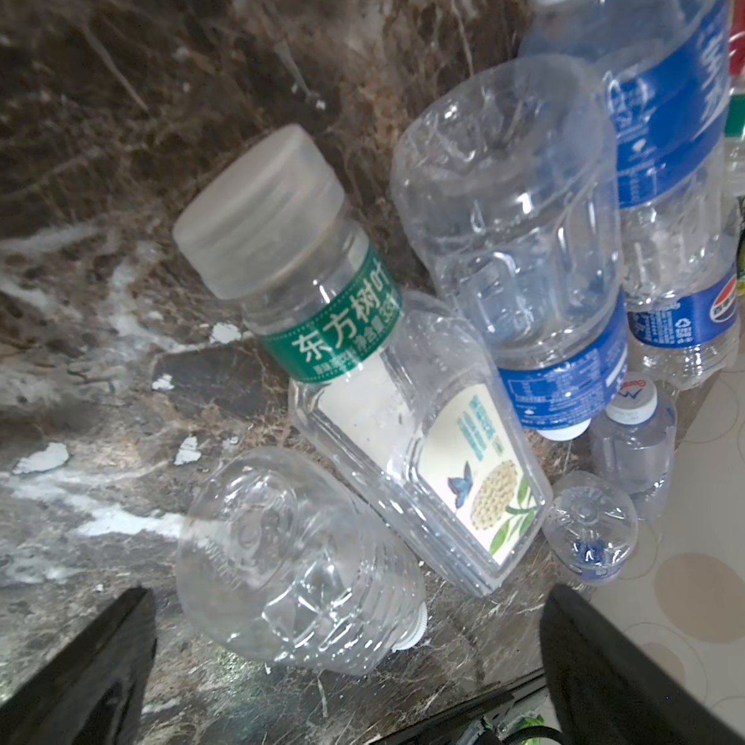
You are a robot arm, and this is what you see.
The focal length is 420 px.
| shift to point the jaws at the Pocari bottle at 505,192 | 1.6 inches right, then 3.1 inches up |
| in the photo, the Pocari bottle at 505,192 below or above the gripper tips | above |
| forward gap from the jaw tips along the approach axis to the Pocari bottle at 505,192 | 2.0 inches |
